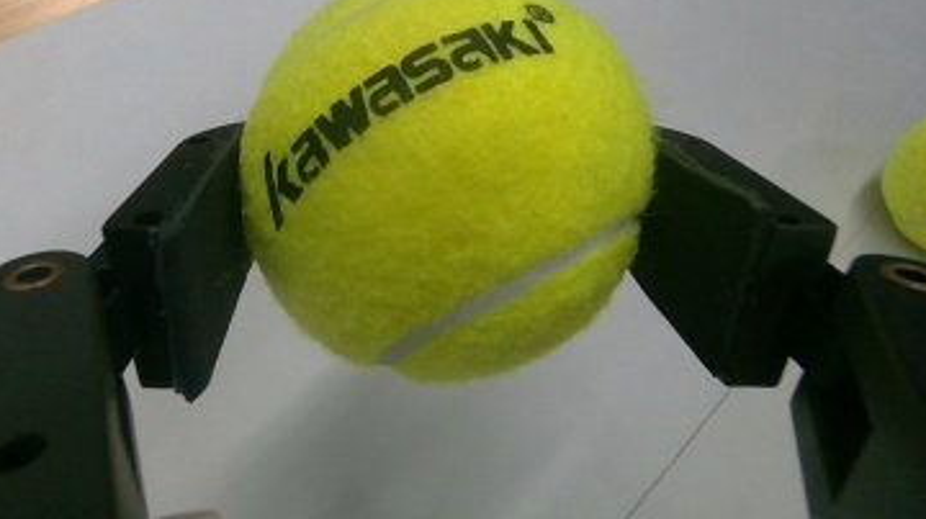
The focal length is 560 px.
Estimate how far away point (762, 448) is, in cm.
18.5
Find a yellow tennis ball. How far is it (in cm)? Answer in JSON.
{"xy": [448, 173], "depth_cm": 6.0}
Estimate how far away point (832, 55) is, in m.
0.288
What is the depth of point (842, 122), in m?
0.265
